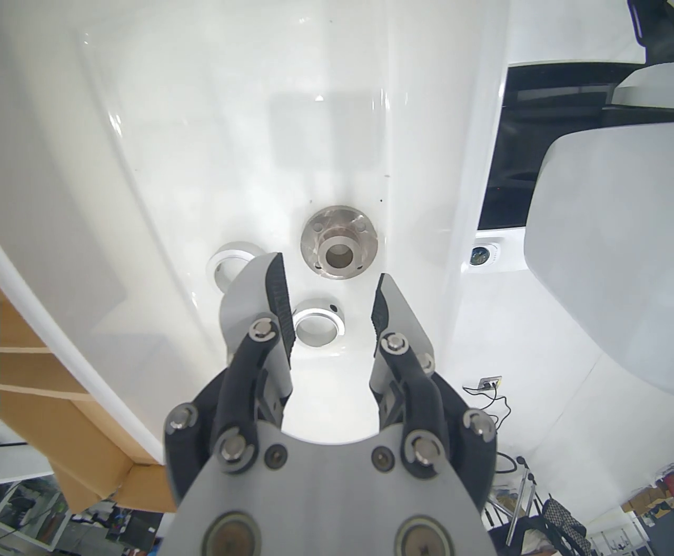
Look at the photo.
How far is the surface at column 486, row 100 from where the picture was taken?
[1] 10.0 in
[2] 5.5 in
[2]
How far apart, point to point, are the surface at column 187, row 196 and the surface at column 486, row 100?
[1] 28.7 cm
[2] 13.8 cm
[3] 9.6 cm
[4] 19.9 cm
[4]
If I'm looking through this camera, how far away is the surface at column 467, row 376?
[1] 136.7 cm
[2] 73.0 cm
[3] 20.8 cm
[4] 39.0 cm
[1]
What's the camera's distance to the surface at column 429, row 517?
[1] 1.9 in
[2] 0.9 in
[1]
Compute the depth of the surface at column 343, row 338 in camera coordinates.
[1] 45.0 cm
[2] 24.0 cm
[2]
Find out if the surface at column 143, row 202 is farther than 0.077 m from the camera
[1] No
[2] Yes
[2]
